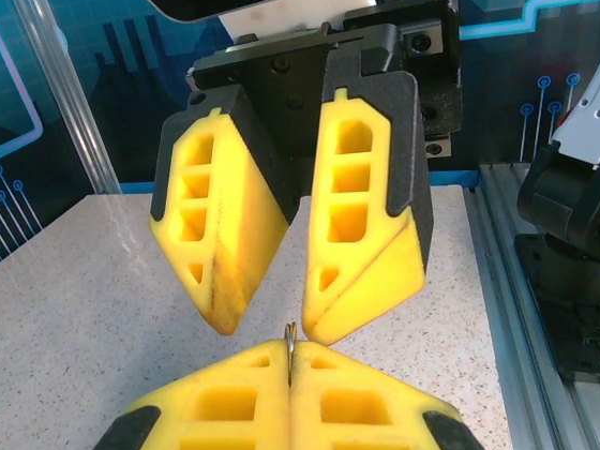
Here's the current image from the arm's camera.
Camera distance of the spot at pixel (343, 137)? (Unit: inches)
4.4 in
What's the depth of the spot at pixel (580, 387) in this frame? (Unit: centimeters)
33.7 cm
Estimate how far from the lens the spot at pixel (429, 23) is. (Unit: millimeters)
123 mm
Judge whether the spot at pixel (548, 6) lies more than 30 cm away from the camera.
yes
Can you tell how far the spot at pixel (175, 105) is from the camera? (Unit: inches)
29.6 in
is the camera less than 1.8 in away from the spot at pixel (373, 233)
no
